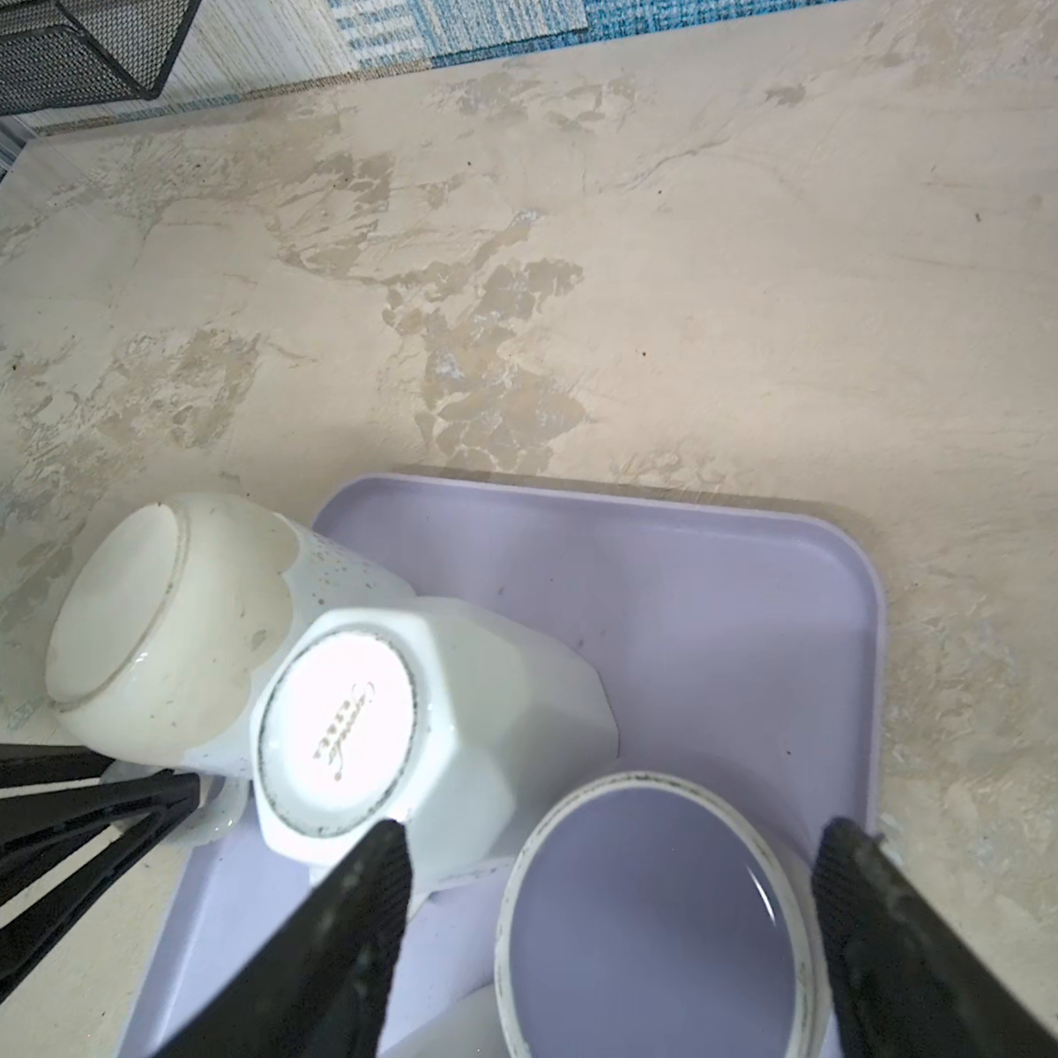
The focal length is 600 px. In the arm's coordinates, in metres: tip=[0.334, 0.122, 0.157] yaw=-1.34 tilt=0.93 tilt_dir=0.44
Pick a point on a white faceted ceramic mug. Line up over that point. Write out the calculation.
White faceted ceramic mug: at (418, 733)
Where the gripper would land: (668, 846)
Gap right in the image ~ -0.053 m
Gap up in the image ~ 0.023 m
Image right, in the arm's axes = (cos(yaw), sin(yaw)) = (cos(-1.34), sin(-1.34)) = (0.229, -0.973)
Image up, in the arm's axes = (-sin(yaw), cos(yaw)) = (0.973, 0.229)
Move = gap right * image right + gap up * image up = -0.053 * (0.229, -0.973) + 0.023 * (0.973, 0.229) = (0.010, 0.057) m
New position = tip + move = (0.334, 0.122) + (0.010, 0.057) = (0.344, 0.179) m
Distance to move = sqrt(0.010**2 + 0.057**2) = 0.058 m
Lined up before moving (within 0.02 m)? 0.058 >= 0.02, so no
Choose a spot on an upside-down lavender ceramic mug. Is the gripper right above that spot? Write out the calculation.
Upside-down lavender ceramic mug: at (656, 915)
Where the gripper would land: (668, 846)
Gap right in the image ~ -0.003 m
Gap up in the image ~ -0.014 m
Image right, in the arm's axes = (cos(yaw), sin(yaw)) = (cos(-1.34), sin(-1.34)) = (0.229, -0.973)
Image up, in the arm's axes = (-sin(yaw), cos(yaw)) = (0.973, 0.229)
Move = gap right * image right + gap up * image up = -0.003 * (0.229, -0.973) + (-0.014) * (0.973, 0.229) = (-0.014, 0.000) m
New position = tip + move = (0.334, 0.122) + (-0.014, 0.000) = (0.320, 0.122) m
Distance to move = sqrt((-0.014)**2 + 0.000**2) = 0.014 m
Lined up (within 0.02 m)? 0.014 < 0.02, so yes
